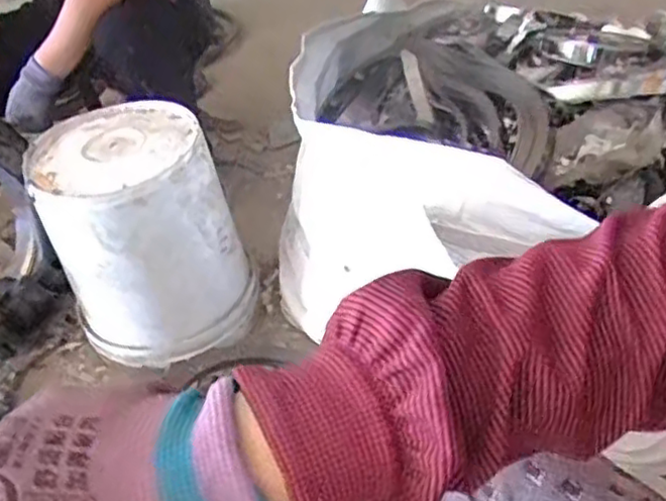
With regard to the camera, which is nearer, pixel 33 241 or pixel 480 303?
pixel 480 303

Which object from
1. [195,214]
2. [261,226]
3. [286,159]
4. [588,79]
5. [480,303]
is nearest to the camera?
[480,303]

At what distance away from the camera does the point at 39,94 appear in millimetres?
1180

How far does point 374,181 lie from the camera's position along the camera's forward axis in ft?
2.638

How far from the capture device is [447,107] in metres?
0.923

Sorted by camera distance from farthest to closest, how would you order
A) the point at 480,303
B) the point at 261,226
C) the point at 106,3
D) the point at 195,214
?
the point at 261,226 → the point at 106,3 → the point at 195,214 → the point at 480,303

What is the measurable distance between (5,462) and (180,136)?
86.2 cm

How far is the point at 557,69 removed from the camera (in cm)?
94.4

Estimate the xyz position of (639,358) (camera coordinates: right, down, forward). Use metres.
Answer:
(0.114, 0.040, 0.254)

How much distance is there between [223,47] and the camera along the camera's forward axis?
2131 millimetres

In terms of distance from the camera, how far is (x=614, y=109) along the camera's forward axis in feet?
2.835

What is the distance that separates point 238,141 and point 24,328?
27.31 inches

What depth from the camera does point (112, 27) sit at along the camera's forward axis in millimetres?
1202

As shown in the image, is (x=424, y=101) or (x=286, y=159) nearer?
(x=424, y=101)

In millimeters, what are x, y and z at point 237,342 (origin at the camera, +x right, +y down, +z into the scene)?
(-162, 156, 1154)

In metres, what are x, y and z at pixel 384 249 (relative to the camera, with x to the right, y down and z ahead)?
(0.067, -0.001, 0.881)

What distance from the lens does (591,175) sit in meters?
0.869

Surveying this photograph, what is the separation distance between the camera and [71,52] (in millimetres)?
1165

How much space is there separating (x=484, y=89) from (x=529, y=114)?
0.283 feet

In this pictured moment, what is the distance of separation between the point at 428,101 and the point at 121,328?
60.0 cm

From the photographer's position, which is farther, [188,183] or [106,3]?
[106,3]

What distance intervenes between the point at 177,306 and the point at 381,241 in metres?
0.381

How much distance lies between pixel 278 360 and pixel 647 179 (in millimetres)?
624
